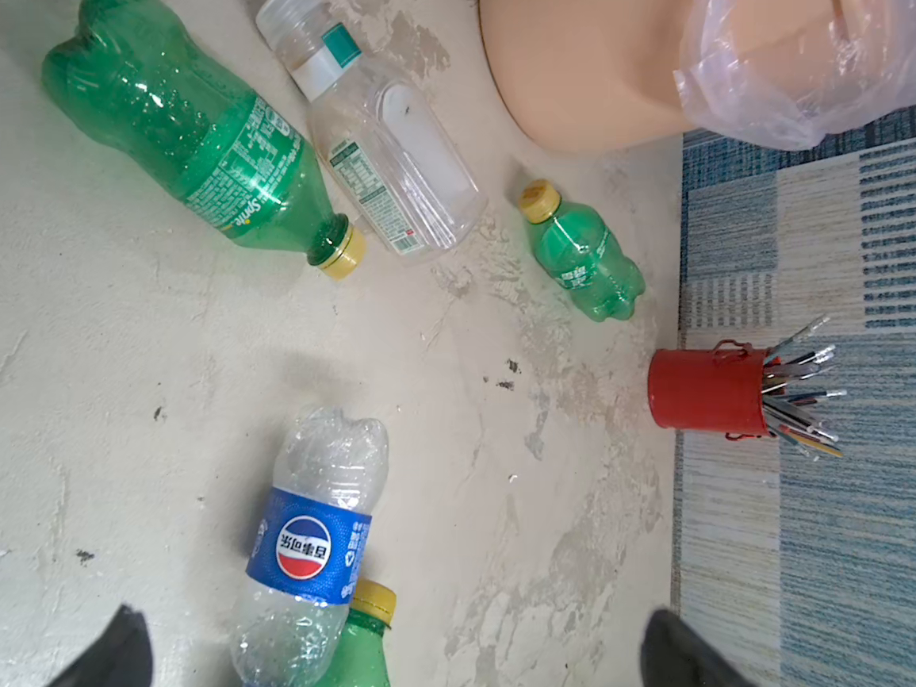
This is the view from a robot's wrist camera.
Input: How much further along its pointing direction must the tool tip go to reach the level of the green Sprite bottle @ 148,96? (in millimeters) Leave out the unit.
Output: 173
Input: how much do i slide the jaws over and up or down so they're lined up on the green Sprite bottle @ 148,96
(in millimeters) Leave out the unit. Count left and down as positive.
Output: (97, -70)
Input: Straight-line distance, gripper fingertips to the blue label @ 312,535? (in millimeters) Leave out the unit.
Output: 174
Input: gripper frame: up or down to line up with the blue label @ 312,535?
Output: down
